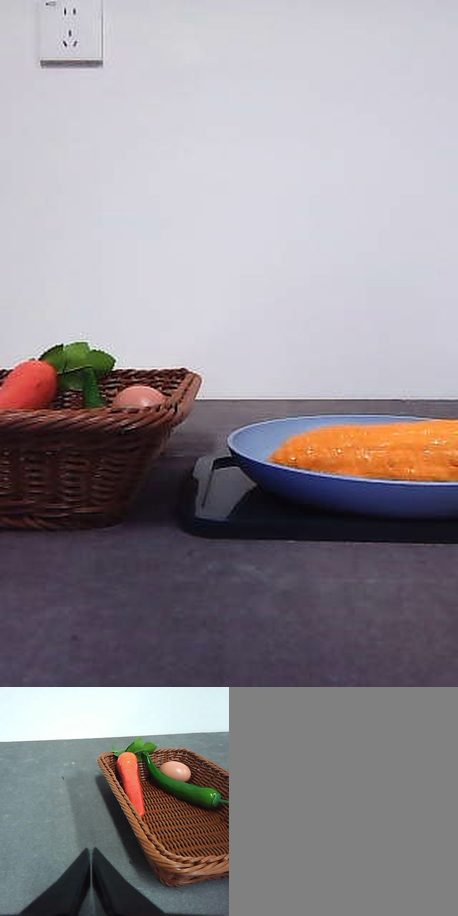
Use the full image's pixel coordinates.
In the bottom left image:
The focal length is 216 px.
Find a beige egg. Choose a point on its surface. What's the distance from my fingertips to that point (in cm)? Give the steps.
Where the fingertips would meet: at (93, 853), depth: about 12.3 cm
Beige egg: at (174, 770), depth: about 40.5 cm
Ahead = object depth - fingertip depth = 40.5 - 12.3 = 28.2 cm
Right of the fingertips: about 15.5 cm
Down from the fingertips: about -8.8 cm
Total distance = sqrt(ahead^2 + right^2 + down^2) = sqrt(28.2^2 + 15.5^2 + (-8.8)^2) = 33.4 cm
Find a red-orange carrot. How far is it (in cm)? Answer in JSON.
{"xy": [131, 780], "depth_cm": 35.9}
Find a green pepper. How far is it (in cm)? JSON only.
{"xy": [178, 787], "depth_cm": 36.9}
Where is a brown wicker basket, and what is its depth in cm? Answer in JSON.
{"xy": [188, 864], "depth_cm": 19.2}
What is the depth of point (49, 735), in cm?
71.8
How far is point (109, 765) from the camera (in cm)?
42.1
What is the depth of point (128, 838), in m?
0.315
